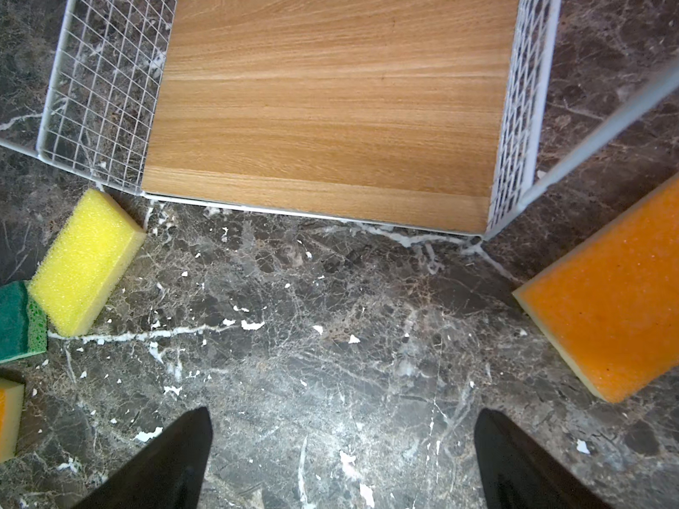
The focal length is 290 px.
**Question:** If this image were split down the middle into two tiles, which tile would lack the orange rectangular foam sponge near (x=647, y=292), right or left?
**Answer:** left

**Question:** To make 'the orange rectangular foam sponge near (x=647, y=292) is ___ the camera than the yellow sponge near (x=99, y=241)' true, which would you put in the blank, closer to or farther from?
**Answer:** closer to

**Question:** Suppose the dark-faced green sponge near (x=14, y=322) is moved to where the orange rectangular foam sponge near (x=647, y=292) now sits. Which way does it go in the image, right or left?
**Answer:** right

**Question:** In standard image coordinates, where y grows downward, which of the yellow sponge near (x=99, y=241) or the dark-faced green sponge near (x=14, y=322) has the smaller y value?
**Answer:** the yellow sponge

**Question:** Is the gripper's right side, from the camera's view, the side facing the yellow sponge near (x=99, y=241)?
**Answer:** no

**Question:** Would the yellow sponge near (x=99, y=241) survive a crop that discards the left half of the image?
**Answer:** no

